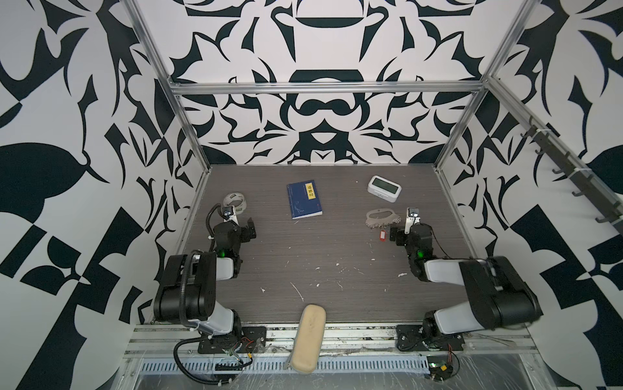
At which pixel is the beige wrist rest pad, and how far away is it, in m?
(310, 338), 0.724 m
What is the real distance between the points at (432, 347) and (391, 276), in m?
0.23
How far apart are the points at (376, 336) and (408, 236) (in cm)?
33.2
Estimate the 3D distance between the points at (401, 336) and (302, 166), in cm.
82.6
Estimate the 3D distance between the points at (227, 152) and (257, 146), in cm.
15.6
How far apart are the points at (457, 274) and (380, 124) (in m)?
0.73
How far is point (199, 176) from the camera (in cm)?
124.1
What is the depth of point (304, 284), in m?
0.87
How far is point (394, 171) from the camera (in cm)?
125.8
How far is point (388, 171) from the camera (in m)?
1.26
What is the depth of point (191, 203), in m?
1.15
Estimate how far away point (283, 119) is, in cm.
107.4
